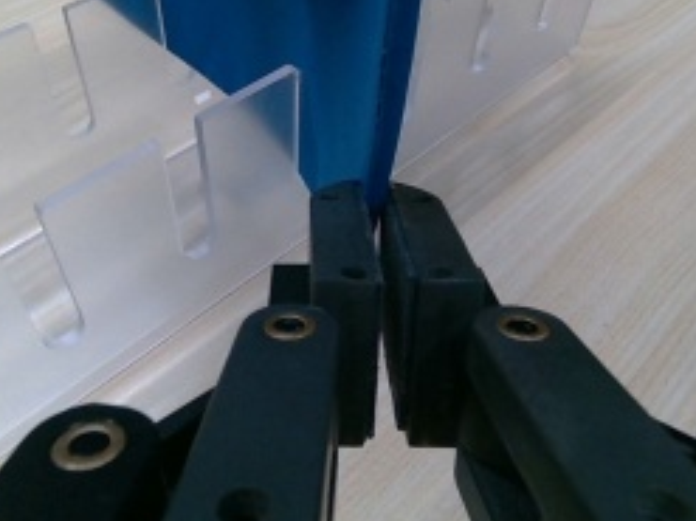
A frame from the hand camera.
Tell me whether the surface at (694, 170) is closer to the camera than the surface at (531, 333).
nope
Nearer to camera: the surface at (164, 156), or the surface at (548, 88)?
Checking the surface at (164, 156) against the surface at (548, 88), the one with less depth is the surface at (164, 156).
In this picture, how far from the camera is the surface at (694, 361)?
The surface at (694, 361) appears at a camera distance of 17.6 centimeters.
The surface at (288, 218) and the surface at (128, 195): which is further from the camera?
Depth comparison of the surface at (288, 218) and the surface at (128, 195): the farther is the surface at (288, 218).
